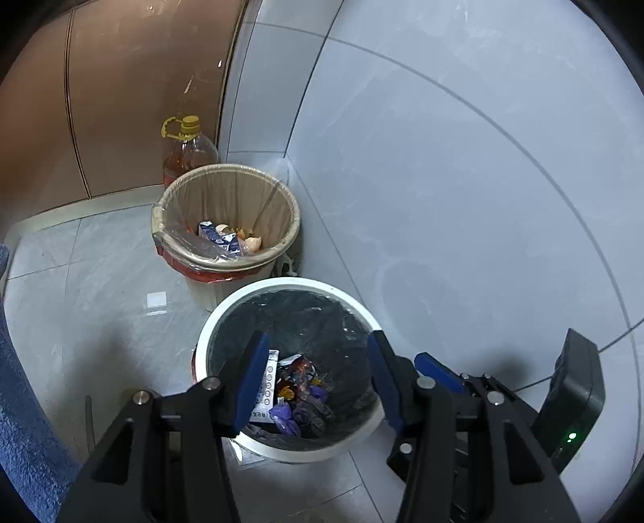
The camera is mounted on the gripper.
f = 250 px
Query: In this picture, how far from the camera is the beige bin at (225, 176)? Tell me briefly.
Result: I'd estimate 50.4 cm.
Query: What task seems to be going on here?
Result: The gripper seems to be dropping rubbish into a bin or picking it out.
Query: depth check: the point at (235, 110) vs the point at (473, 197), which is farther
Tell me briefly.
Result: My answer is the point at (235, 110).
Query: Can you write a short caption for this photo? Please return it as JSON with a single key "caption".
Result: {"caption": "A gripper held above two lined waste bins on a grey tiled floor"}
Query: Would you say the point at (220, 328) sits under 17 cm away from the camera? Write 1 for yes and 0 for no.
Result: 0
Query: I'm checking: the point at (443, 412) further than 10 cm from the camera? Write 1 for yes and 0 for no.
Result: 0
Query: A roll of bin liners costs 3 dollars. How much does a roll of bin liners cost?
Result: A roll of bin liners costs 3 dollars.
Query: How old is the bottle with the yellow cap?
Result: Can't tell from the photo.
